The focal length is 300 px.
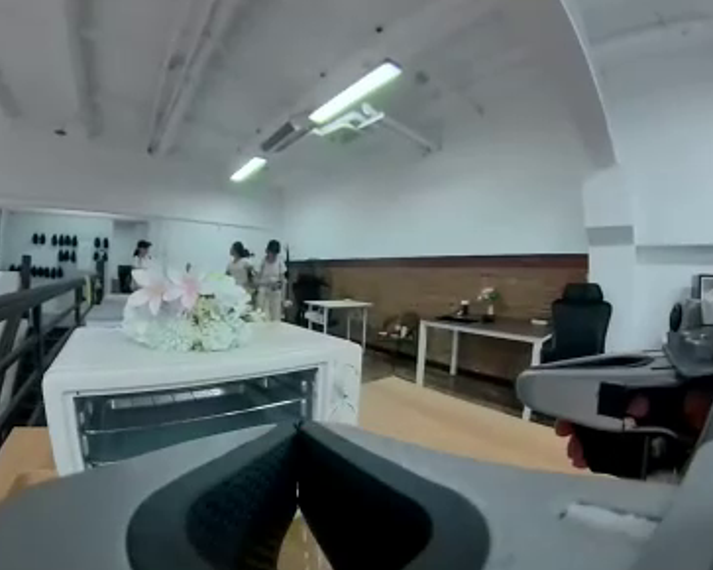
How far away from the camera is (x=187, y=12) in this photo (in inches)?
69.36

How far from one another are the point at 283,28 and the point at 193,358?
3.225 metres

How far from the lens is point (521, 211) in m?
2.953

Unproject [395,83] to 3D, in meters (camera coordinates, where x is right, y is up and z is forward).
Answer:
(0.502, 2.179, 2.912)

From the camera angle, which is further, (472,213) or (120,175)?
(120,175)

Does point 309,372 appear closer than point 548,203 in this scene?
Yes

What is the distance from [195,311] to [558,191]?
333.6cm

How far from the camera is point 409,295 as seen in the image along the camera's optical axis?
3978 millimetres

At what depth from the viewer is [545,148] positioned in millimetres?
2725

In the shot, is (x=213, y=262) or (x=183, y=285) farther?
(x=213, y=262)

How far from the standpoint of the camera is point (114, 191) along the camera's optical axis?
13.294 feet

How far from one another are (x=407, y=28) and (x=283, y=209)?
14.336 ft

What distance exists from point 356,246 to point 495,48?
122.21 inches

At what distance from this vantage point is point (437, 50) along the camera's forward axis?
238.0cm

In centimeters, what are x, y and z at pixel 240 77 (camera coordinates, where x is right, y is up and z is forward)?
(-128.5, 248.6, 290.4)

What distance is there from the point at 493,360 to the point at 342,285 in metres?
2.532

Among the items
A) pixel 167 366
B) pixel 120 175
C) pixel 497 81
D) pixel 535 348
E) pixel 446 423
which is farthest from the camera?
pixel 120 175

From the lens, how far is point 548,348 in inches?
96.43

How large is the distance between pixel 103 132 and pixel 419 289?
5805 millimetres

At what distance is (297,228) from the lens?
5665 mm

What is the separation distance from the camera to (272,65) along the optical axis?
108.48 inches

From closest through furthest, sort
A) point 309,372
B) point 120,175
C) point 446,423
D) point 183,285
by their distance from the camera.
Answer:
1. point 183,285
2. point 309,372
3. point 446,423
4. point 120,175

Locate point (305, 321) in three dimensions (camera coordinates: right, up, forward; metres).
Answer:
(-0.754, -0.551, 4.403)
